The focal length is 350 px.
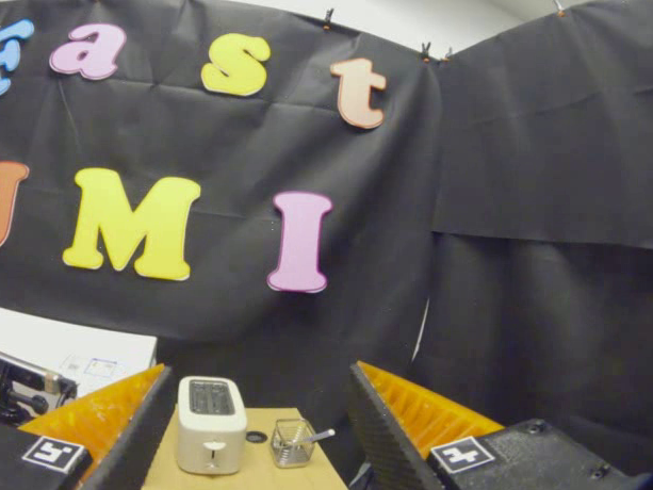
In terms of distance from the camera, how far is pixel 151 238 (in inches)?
31.92

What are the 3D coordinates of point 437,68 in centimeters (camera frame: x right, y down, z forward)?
(48.7, -77.7, 114.8)

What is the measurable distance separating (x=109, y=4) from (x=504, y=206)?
1.419 m

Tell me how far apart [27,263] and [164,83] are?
70.2 centimetres

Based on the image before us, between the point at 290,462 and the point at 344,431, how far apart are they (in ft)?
1.878

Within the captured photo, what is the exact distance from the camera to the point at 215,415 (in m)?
0.515

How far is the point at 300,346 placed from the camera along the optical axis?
0.968 metres

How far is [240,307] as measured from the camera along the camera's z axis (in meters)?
0.891

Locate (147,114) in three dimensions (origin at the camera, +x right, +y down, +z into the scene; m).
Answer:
(-0.474, -0.414, 0.780)

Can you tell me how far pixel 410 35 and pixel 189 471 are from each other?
171.8 centimetres

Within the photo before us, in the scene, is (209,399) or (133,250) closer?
(209,399)

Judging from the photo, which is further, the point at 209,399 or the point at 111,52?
the point at 111,52

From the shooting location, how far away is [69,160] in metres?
0.695

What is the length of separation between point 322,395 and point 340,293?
388 mm

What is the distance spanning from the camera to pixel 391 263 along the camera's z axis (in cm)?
105.8

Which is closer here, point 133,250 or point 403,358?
point 133,250

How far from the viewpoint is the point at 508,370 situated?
2.490 ft

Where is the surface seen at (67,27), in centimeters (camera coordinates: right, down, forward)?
(-75.2, -79.5, 61.4)

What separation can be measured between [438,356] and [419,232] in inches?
17.82

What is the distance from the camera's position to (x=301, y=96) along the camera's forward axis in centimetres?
95.8

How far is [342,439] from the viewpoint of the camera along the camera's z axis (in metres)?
1.068

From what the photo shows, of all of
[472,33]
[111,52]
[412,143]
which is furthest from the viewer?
[472,33]

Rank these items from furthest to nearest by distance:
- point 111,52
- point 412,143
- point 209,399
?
point 412,143, point 111,52, point 209,399
